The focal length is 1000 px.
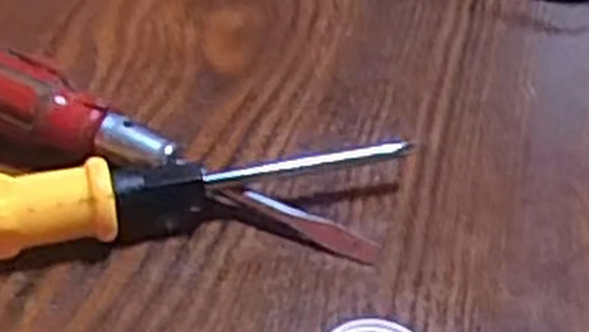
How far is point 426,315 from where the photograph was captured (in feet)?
0.79

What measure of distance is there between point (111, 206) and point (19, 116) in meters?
0.04

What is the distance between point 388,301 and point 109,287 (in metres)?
0.07

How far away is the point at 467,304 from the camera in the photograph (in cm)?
24.4

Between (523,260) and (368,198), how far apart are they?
0.144ft

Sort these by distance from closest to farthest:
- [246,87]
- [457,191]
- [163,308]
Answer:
[163,308]
[457,191]
[246,87]

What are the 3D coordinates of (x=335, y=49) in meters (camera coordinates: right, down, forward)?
(0.013, -0.037, 0.317)

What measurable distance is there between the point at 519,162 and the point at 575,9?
89 millimetres

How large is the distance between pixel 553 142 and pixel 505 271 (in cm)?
5.7

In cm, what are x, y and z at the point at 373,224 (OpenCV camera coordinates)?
(2.1, 1.5, 26.2)

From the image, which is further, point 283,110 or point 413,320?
point 283,110

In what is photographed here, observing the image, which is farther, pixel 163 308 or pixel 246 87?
pixel 246 87

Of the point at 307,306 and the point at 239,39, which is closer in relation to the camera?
the point at 307,306

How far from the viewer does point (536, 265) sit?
0.840 ft

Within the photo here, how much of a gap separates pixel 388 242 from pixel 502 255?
30 millimetres

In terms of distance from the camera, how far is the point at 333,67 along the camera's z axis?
310 mm

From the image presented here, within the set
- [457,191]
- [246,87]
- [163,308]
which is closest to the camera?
[163,308]

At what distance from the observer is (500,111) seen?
0.30 m

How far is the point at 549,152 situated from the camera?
29.0cm

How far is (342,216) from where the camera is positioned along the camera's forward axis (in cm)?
26.1

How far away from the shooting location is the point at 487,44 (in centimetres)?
33.1

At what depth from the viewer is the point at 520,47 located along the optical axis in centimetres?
33.2

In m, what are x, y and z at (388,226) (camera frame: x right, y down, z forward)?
(0.025, 0.016, 0.261)
